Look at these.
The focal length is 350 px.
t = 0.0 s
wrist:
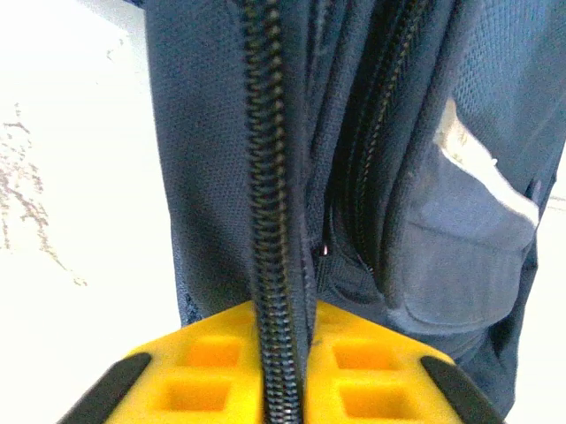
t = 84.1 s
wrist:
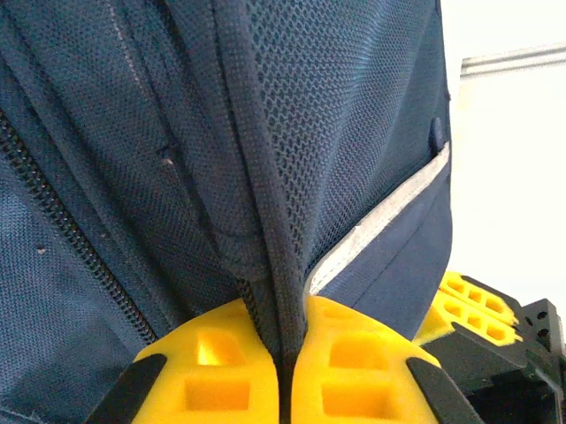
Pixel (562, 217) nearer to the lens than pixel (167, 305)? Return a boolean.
false
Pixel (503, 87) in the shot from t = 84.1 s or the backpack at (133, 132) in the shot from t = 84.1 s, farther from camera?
pixel (503, 87) in the shot from t = 84.1 s
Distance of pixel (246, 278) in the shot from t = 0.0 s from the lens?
3.6 inches
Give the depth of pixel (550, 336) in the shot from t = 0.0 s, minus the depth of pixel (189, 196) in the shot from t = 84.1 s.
18.6 inches
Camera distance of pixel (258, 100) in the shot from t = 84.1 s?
2.4 inches
